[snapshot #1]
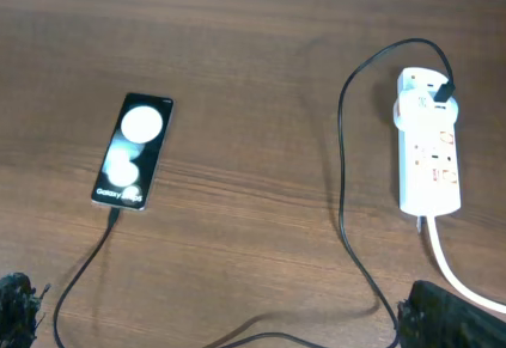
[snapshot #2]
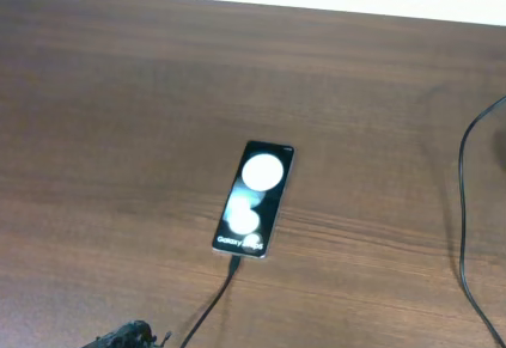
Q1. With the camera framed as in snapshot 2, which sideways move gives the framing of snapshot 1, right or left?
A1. Right.

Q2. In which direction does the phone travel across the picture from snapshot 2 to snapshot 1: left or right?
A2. Left.

